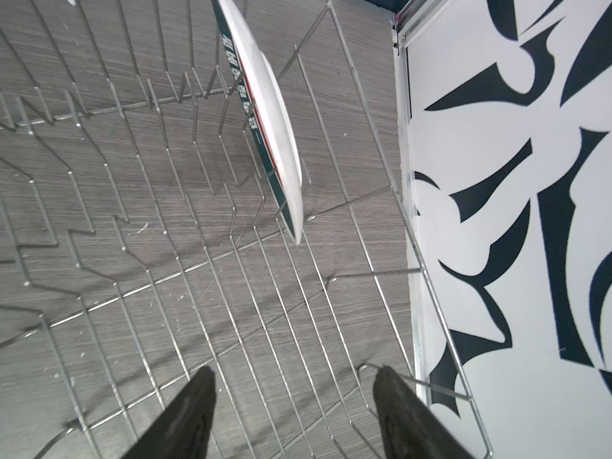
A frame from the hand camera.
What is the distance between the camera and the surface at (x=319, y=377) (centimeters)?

29.4 cm

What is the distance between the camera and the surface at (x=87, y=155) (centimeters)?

23.0 cm

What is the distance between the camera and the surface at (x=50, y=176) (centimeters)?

21.8 cm

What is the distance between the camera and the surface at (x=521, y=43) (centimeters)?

30.9 cm

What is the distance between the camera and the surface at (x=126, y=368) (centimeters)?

22.5 cm

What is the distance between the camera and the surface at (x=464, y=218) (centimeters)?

36.7 cm

